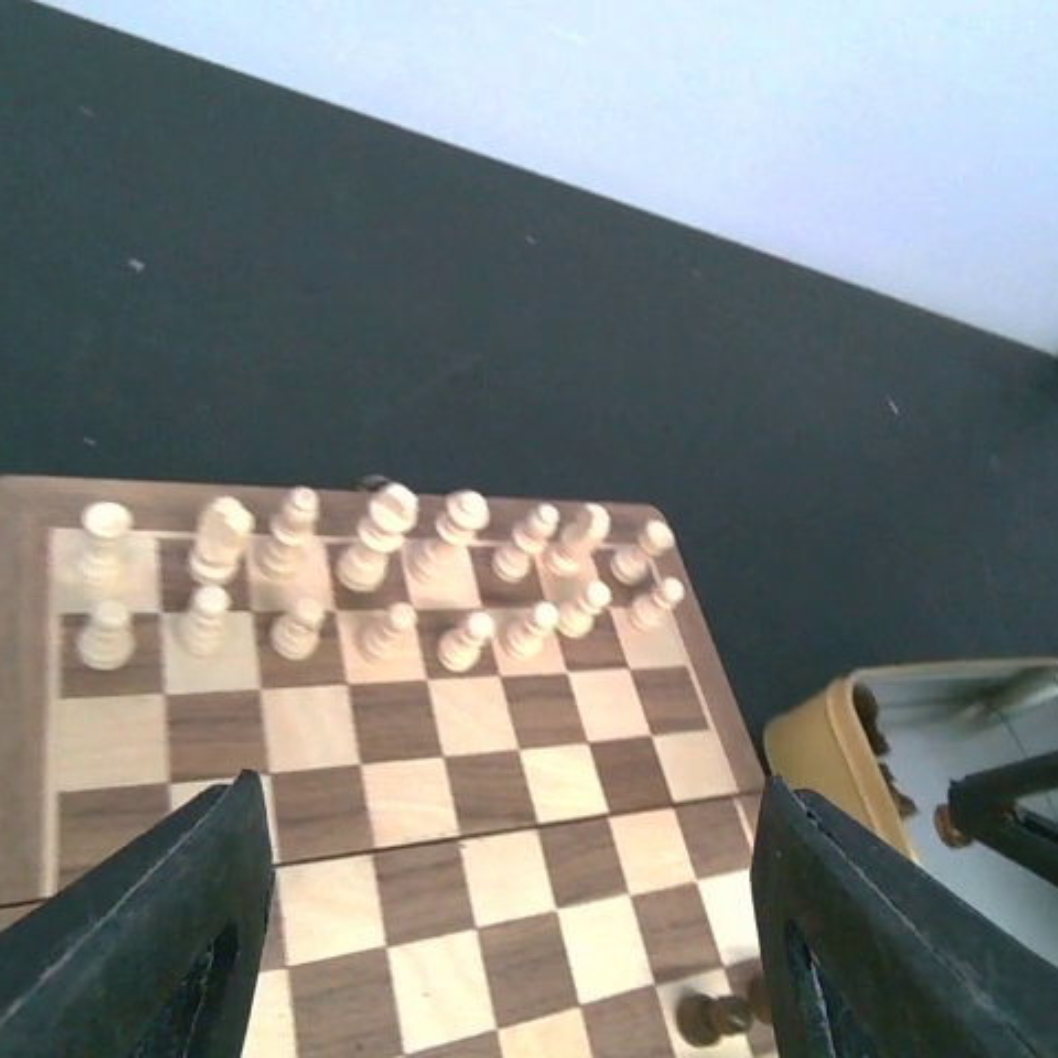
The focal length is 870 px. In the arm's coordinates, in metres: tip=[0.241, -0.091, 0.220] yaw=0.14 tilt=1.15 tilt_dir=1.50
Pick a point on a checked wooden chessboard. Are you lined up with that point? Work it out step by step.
Checked wooden chessboard: pixel (514, 838)
Going straight down, the gripper lands at: (200, 1051)
Offset right in the image ≈ 0.089 m
Offset up in the image ≈ 0.069 m
Image right, in the arm's axes = (cos(yaw), sin(yaw)) = (cos(0.14), sin(0.14)) = (0.990, 0.140)
Image up, in the arm's axes = (-sin(yaw), cos(yaw)) = (-0.140, 0.990)
Move = offset right × image right + offset up × image up = 0.089 × (0.990, 0.140) + 0.069 × (-0.140, 0.990) = (0.078, 0.081) m
Target = tip + move = (0.241, -0.091) + (0.078, 0.081) = (0.319, -0.010) m
Length of the move = √(0.078² + 0.081²) = 0.112 m
Lined up (within 0.02 m)? 0.112 ≥ 0.02, so no
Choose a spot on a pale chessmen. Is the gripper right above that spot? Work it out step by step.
Pale chessmen: pixel (534, 530)
Going straight down, the gripper lands at: (200, 1051)
Offset right in the image ≈ 0.079 m
Offset up in the image ≈ 0.179 m
Image right, in the arm's axes = (cos(yaw), sin(yaw)) = (cos(0.14), sin(0.14)) = (0.990, 0.140)
Image up, in the arm's axes = (-sin(yaw), cos(yaw)) = (-0.140, 0.990)
Move = offset right × image right + offset up × image up = 0.079 × (0.990, 0.140) + 0.179 × (-0.140, 0.990) = (0.053, 0.188) m
Target = tip + move = (0.241, -0.091) + (0.053, 0.188) = (0.294, 0.097) m
Length of the move = √(0.053² + 0.188²) = 0.195 m
Lined up (within 0.02 m)? 0.195 ≥ 0.02, so no
